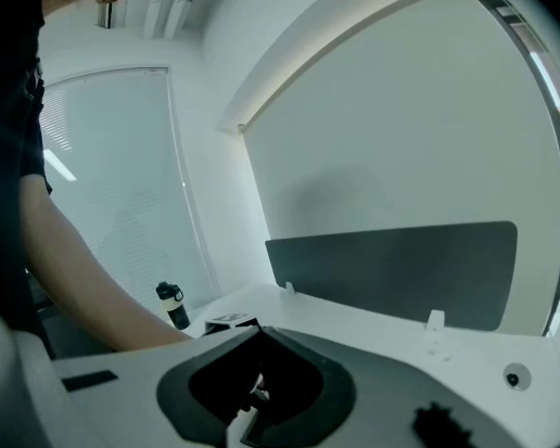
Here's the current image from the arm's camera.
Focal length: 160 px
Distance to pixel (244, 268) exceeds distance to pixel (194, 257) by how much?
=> About 0.136 meters.
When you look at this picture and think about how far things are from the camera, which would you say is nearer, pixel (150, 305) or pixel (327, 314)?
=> Pixel (327, 314).
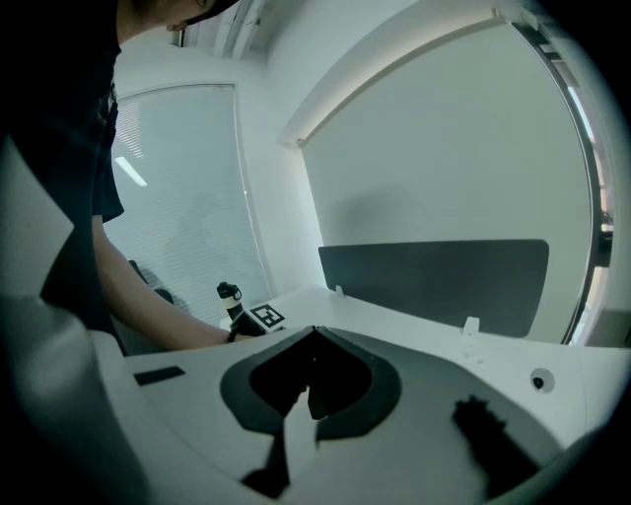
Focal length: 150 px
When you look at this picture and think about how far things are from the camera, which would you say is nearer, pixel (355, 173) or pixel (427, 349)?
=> Pixel (427, 349).
